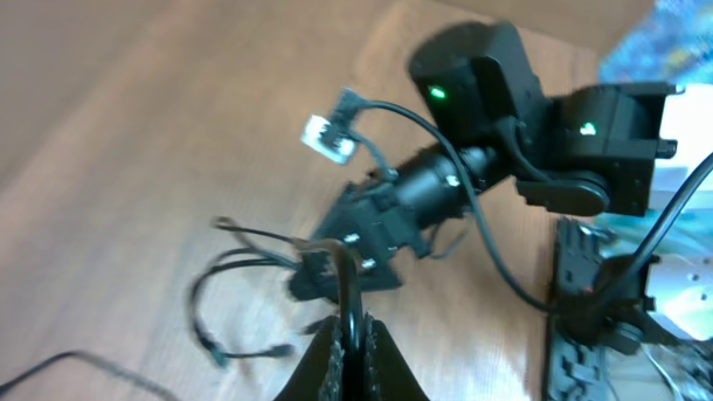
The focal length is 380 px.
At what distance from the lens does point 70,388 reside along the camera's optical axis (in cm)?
41.4

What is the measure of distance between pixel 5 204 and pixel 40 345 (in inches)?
7.81

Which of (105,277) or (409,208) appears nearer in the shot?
(409,208)

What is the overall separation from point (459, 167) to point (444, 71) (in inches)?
2.87

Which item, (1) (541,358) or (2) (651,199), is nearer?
(2) (651,199)

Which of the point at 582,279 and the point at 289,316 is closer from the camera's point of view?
the point at 289,316

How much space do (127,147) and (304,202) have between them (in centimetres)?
26.7

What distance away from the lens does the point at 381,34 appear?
0.70 metres

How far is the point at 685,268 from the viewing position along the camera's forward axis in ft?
1.06

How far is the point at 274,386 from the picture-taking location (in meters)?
0.44

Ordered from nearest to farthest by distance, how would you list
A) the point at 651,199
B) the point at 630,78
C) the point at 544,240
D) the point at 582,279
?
the point at 651,199
the point at 582,279
the point at 544,240
the point at 630,78

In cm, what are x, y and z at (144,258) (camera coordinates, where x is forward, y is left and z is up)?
(48.2, 26.9, -7.4)

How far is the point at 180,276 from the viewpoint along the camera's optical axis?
0.48 meters

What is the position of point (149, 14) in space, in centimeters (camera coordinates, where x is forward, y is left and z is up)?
(66.0, 36.1, 32.4)

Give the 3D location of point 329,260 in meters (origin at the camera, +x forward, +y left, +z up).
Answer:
(0.262, 0.019, -0.041)

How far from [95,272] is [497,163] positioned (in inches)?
18.92

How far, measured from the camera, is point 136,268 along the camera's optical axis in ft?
1.56

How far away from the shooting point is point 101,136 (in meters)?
0.55

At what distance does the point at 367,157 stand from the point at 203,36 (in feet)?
1.18

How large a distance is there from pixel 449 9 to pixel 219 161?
537 millimetres

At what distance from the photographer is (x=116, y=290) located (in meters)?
0.46

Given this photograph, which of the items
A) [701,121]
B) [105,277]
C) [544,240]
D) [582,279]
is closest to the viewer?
[701,121]

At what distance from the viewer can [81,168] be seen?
1.722ft
